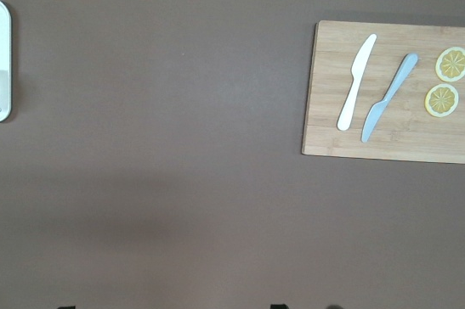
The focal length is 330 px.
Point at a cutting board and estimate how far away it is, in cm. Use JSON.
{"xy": [329, 87], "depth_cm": 59.9}
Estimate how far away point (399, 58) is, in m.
0.587
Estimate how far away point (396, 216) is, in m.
0.652
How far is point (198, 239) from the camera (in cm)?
67.1
